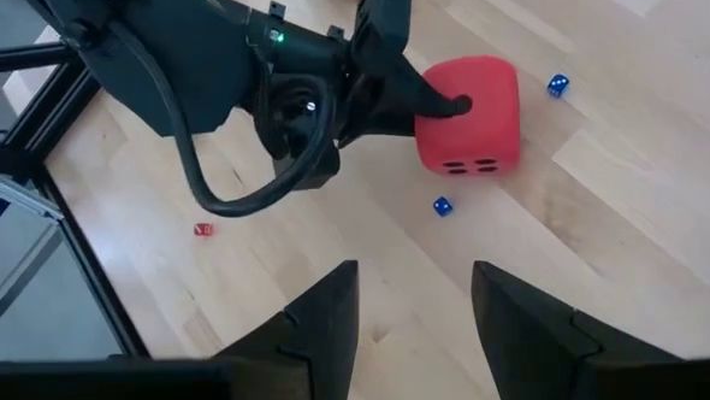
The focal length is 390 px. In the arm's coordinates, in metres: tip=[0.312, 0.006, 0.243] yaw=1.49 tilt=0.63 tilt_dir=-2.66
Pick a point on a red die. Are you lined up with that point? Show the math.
Red die: pixel (469, 115)
Spot straight below the gripper: (500, 276)
Error right in the picture ≈ -0.009 m
Error up in the picture ≈ 0.118 m
Picture right, in the arm's axes = (cos(yaw), sin(yaw)) = (cos(1.49), sin(1.49)) = (0.081, 0.997)
Picture up, in the arm's axes = (-sin(yaw), cos(yaw)) = (-0.997, 0.081)
Move = error right * picture right + error up * picture up = -0.009 * (0.081, 0.997) + 0.118 * (-0.997, 0.081) = (-0.118, 0.001) m
New position = tip + move = (0.312, 0.006) + (-0.118, 0.001) = (0.194, 0.007) m
Distance to move = sqrt((-0.118)^2 + 0.001^2) = 0.118 m
Lined up (within 0.02 m)? 0.118 >= 0.02, so no
